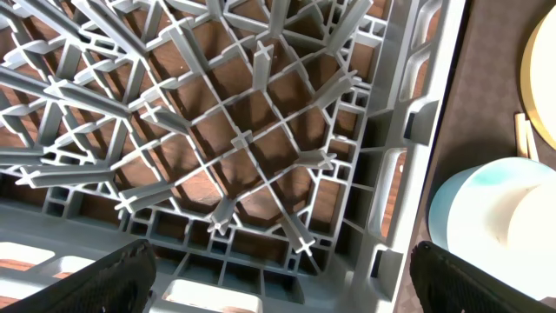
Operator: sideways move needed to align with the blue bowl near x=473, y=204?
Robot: Right 6 in
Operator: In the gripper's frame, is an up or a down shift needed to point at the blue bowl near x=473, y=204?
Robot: Down
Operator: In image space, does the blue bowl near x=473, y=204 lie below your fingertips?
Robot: No
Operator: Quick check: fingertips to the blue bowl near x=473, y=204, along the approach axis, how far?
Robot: About 4 in
